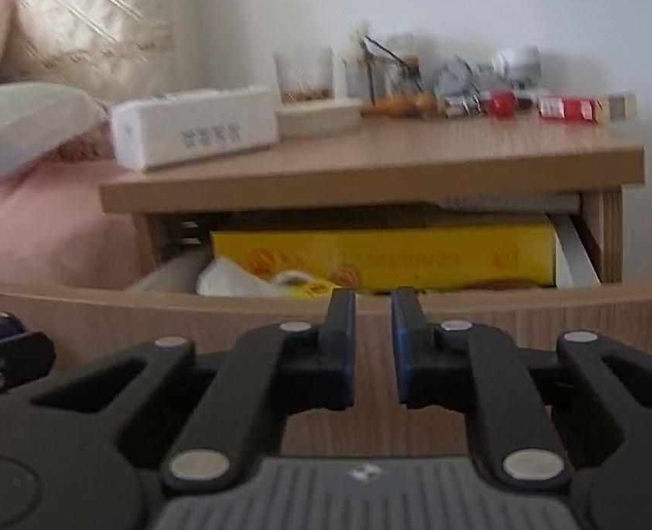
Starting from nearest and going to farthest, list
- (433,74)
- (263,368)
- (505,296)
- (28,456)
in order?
1. (28,456)
2. (263,368)
3. (505,296)
4. (433,74)

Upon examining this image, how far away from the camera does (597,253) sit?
1.206ft

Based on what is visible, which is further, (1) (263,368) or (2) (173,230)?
(2) (173,230)

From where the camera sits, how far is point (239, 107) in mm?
491

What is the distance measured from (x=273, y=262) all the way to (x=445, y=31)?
0.471 metres

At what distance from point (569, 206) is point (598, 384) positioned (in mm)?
394

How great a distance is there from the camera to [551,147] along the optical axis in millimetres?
354

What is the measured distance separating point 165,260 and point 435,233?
224 mm

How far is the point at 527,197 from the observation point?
1.421ft

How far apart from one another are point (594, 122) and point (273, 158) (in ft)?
0.894

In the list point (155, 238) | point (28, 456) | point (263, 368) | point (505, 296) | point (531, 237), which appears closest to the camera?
point (28, 456)

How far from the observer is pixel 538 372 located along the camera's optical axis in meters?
0.086

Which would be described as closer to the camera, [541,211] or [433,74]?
[541,211]

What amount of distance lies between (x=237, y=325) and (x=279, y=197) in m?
0.169

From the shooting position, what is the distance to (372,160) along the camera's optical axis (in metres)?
0.384

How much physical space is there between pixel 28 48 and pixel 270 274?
1.946 feet

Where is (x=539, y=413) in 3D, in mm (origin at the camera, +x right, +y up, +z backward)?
(27, -20, -69)

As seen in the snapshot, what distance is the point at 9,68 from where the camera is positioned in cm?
75.6

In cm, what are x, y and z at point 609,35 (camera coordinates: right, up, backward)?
(39.5, 30.8, -67.6)

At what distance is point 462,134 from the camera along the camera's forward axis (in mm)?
466

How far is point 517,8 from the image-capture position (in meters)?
0.697

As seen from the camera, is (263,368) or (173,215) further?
(173,215)

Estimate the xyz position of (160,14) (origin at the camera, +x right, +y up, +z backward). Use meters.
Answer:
(-0.234, 0.334, -0.707)
